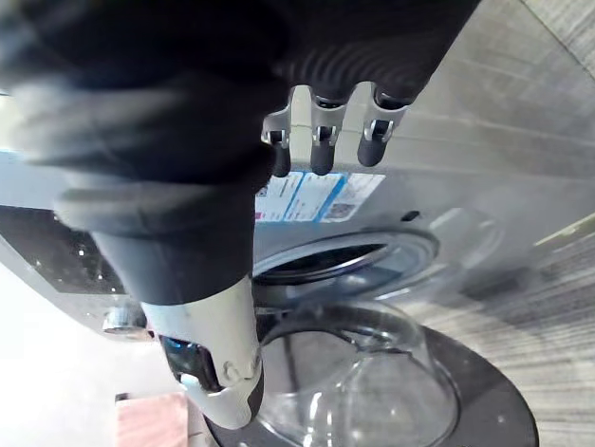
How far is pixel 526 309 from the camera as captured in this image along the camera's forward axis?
58.6cm

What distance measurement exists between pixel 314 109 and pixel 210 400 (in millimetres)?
131

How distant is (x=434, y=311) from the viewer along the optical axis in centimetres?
79.1

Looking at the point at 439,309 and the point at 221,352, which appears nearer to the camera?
the point at 221,352

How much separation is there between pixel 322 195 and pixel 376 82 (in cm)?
16.6

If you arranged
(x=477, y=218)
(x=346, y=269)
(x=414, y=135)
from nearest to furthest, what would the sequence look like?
(x=414, y=135) → (x=477, y=218) → (x=346, y=269)

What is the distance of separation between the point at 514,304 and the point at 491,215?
36.6 centimetres

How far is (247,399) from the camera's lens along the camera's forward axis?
7.5 centimetres

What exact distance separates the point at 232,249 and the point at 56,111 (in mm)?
36

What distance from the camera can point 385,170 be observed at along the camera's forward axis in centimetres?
24.6

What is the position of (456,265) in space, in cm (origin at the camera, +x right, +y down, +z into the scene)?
(29.0, 7.6, 52.6)

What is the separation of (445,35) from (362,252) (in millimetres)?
362

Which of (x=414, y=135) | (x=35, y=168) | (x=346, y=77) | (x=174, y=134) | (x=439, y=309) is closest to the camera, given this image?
(x=174, y=134)

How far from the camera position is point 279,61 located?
5.7 cm

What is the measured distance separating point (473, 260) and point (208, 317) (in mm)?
563

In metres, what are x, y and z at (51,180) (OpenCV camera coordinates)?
(-0.170, -0.030, 0.193)

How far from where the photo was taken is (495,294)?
0.643 m

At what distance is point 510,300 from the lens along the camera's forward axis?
24.22 inches

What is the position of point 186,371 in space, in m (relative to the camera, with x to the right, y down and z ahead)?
(-0.026, 0.035, 0.065)

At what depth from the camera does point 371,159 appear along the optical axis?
18.9 cm

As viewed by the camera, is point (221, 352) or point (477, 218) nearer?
point (221, 352)

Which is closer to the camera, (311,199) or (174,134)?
(174,134)

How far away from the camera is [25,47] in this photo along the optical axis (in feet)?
0.122
